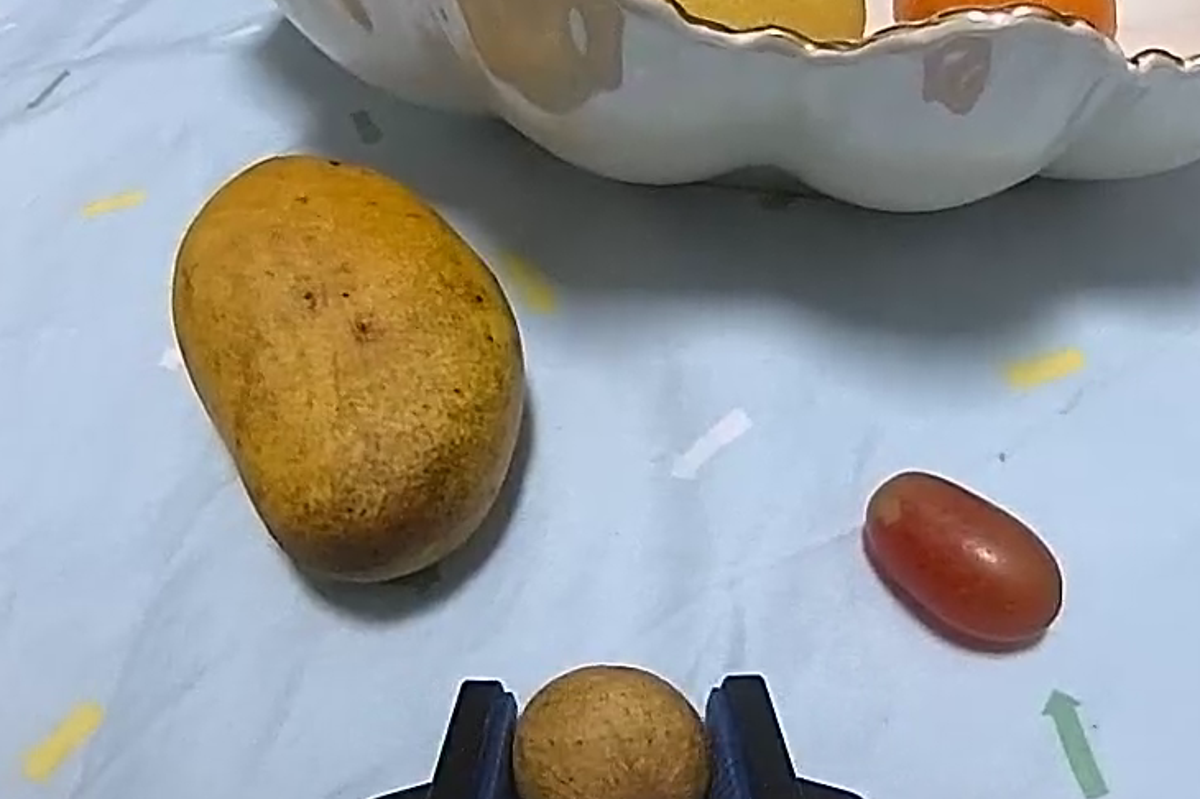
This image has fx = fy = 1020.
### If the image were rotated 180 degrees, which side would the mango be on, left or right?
Right

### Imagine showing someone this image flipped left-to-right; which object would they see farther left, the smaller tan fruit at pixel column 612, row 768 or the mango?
The smaller tan fruit

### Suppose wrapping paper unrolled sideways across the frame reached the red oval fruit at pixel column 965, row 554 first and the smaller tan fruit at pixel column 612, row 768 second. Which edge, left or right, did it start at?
Right

